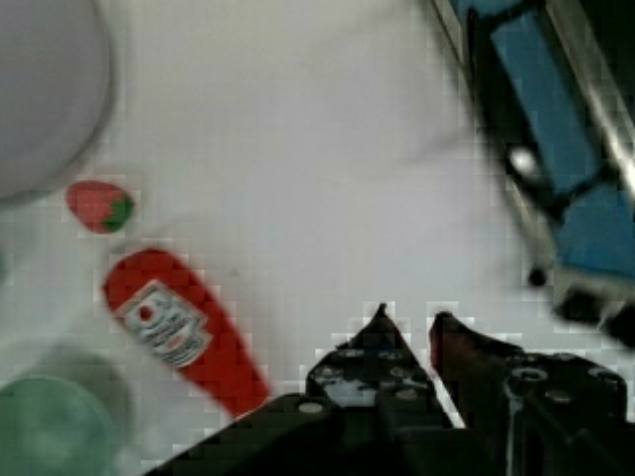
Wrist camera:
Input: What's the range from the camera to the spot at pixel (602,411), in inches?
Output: 4.3 inches
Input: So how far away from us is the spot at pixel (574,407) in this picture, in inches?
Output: 4.3 inches
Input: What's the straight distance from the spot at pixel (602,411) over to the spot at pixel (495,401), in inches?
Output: 1.1 inches
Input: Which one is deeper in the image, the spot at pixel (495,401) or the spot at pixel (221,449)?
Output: The spot at pixel (495,401)
